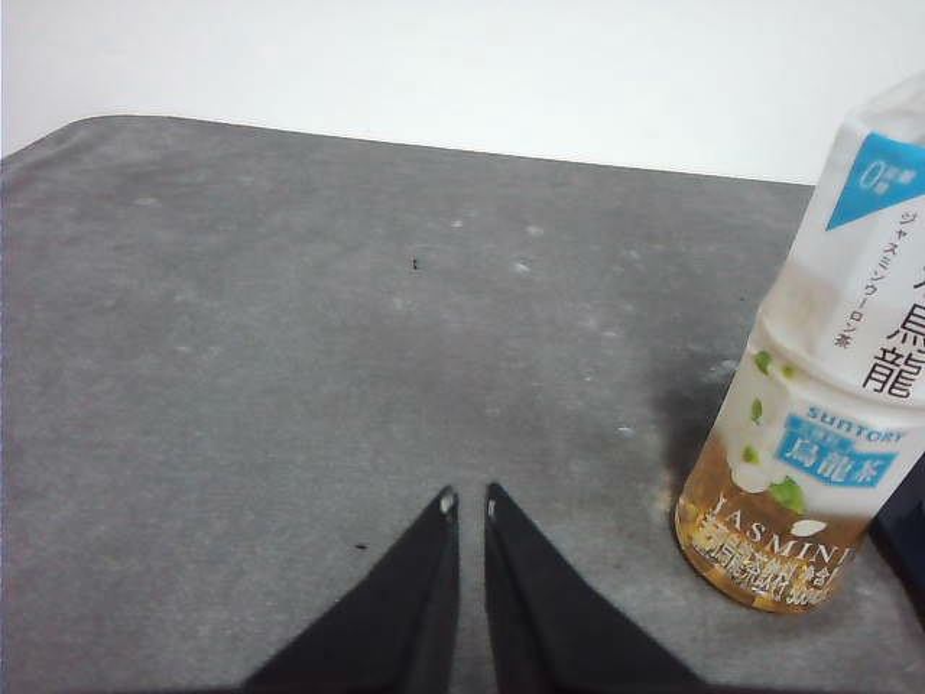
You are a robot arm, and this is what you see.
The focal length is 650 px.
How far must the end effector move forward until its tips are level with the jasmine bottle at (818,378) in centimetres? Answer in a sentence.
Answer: The fingertips would draw even with the jasmine bottle at (818,378) after a forward move of 8 cm.
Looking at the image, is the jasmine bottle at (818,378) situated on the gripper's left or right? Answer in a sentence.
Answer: In this image, the jasmine bottle at (818,378) sits on the gripper's right.
